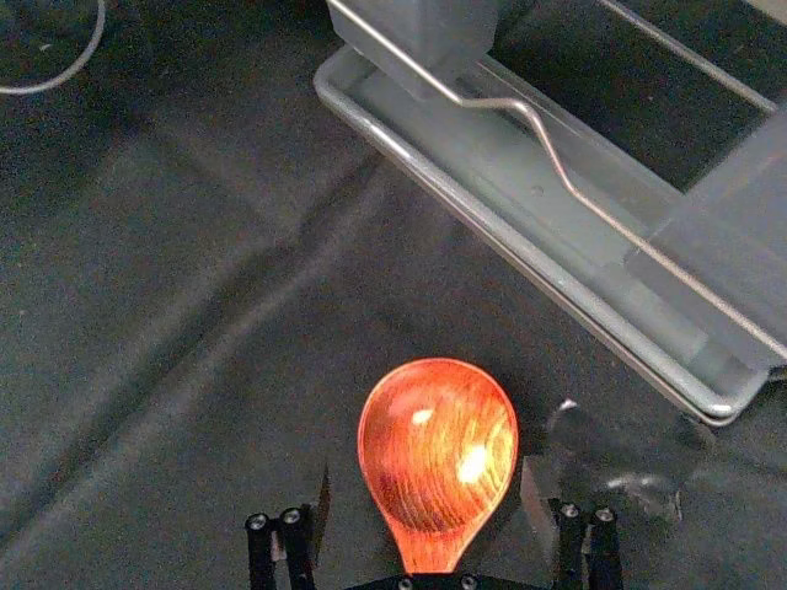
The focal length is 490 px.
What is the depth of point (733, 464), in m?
0.193
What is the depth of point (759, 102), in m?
0.235
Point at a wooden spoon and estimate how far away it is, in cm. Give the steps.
Location: (438, 420)
Endpoints: (360, 465), (514, 465)
Size in pixels = 514 − 360 = 154 px
Actual size ≈ 5.9 cm
Distance from the camera = focal length × actual size ÷ size in pixels = 490 × 5.9 ÷ 154 = 18.8 cm
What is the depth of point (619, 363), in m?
0.207
